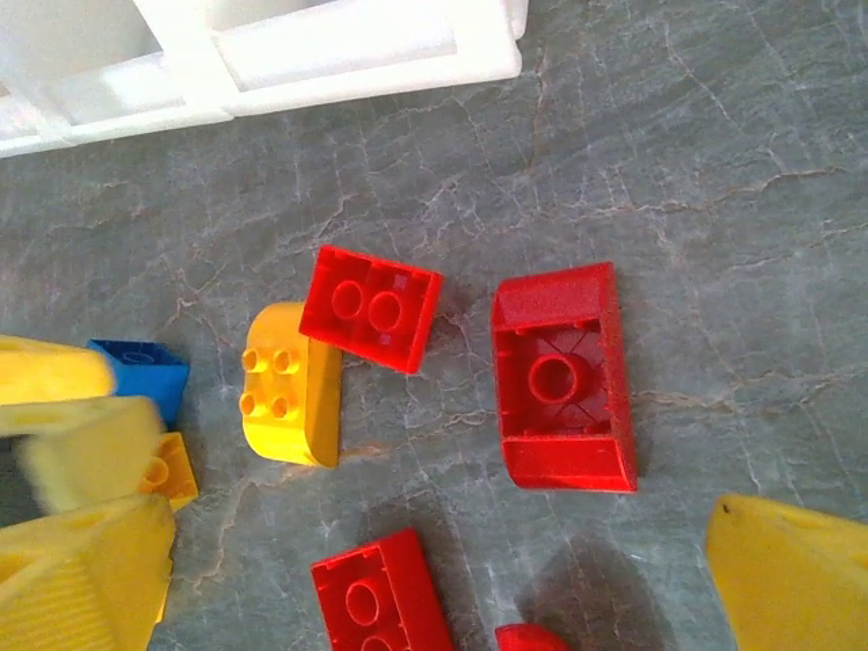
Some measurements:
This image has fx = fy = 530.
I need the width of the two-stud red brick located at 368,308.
~31 millimetres.
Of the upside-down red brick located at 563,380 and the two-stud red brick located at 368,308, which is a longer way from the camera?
The two-stud red brick.
